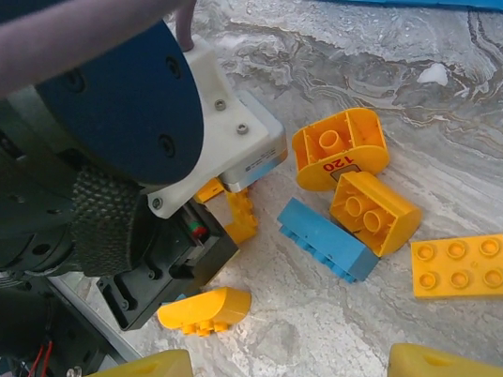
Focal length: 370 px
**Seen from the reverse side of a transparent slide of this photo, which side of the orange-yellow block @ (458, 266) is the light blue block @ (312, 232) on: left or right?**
Right

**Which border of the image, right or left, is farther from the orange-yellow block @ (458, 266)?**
Left

